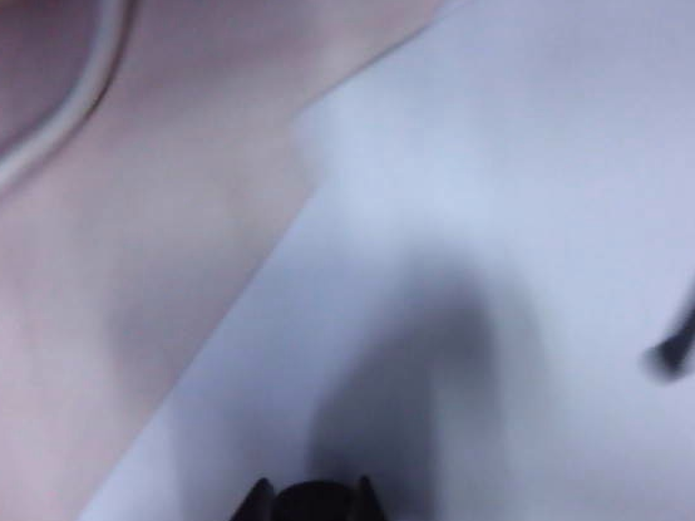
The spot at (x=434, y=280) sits 9.6 cm from the camera.
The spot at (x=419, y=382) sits 10.0 cm from the camera.
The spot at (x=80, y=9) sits 12.1 cm from the camera.
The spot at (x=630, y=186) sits 8.2 cm from the camera.
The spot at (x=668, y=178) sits 8.0 cm from the camera.
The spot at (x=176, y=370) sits 12.4 cm from the camera.
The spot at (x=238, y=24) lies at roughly 10.7 cm from the camera.
